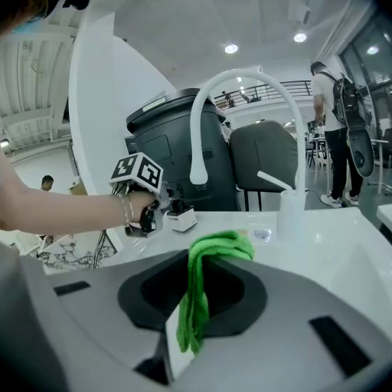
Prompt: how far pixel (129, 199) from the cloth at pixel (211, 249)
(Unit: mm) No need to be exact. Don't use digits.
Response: one hundred seventy-seven millimetres

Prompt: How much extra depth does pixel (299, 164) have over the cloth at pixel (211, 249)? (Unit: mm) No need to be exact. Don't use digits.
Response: seventy-seven millimetres

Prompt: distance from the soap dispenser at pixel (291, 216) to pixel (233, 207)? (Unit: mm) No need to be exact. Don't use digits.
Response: four hundred thirty-six millimetres

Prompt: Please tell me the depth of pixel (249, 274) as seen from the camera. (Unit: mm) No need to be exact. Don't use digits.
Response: fifty-nine millimetres

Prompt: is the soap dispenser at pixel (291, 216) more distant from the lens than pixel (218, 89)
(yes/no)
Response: no

